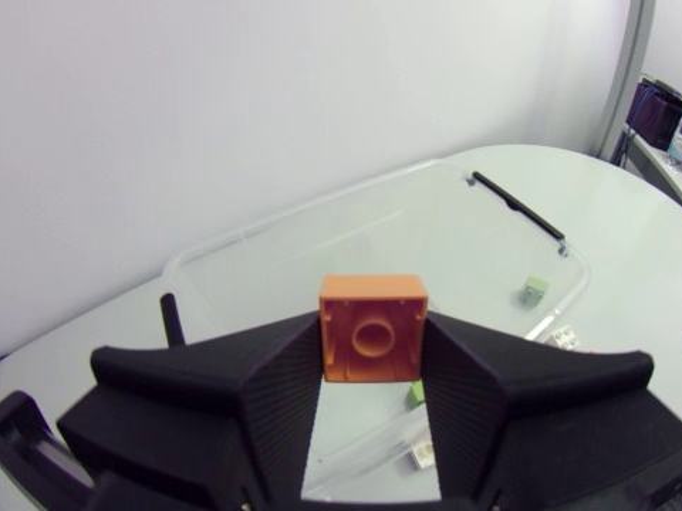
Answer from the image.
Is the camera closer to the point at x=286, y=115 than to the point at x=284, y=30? Nope.
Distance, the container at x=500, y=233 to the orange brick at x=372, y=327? 22.0 centimeters.
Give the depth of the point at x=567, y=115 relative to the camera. 86.8 centimeters.
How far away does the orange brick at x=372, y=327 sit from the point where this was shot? 9.5 centimeters.
